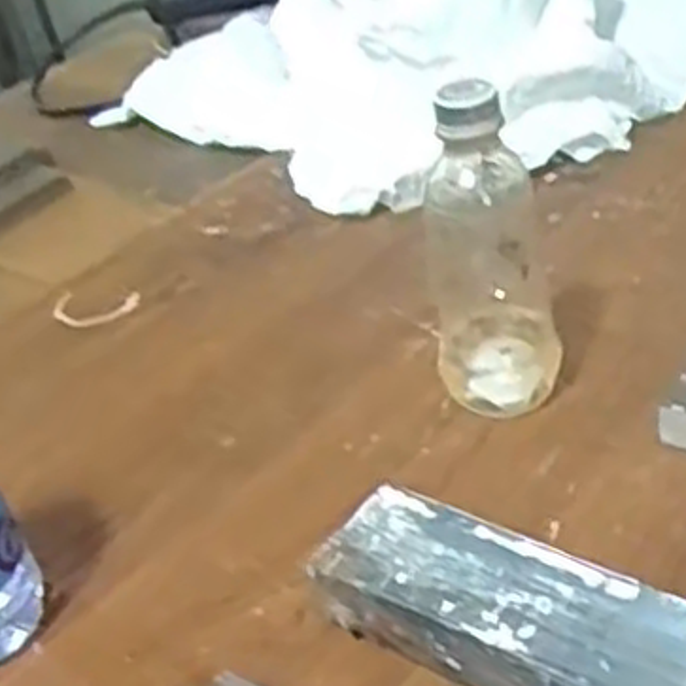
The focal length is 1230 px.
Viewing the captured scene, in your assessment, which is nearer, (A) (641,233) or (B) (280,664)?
(B) (280,664)

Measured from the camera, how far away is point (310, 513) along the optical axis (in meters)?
0.61

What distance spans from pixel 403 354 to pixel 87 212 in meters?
0.32

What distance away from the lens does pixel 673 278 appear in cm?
71.1

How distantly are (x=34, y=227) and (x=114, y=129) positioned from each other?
0.17 m

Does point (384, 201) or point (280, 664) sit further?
point (384, 201)

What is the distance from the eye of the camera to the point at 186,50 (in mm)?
1113

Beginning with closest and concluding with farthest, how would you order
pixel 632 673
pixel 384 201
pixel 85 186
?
pixel 632 673 < pixel 384 201 < pixel 85 186

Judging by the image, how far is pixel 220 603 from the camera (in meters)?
0.57

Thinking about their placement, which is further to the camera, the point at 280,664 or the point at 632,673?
the point at 280,664

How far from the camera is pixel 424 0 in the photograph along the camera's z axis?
2.972ft

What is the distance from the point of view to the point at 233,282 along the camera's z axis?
0.81 m

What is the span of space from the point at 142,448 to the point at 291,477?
8.9 centimetres

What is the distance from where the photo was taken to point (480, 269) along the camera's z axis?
25.02 inches

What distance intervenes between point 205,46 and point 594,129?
392mm

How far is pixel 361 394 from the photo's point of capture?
0.68m

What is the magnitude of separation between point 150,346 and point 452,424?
0.21 m

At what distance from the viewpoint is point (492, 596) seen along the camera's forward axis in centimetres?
48.5

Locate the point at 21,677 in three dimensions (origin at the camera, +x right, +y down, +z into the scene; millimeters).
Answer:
(-140, 148, 556)

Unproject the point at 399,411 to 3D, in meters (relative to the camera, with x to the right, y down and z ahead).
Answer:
(0.031, 0.037, 0.665)

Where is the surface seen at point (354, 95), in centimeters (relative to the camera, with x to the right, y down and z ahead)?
(1.0, -17.6, 92.0)

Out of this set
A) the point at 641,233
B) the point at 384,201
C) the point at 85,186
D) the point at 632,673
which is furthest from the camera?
the point at 85,186

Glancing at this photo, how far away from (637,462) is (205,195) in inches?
17.27
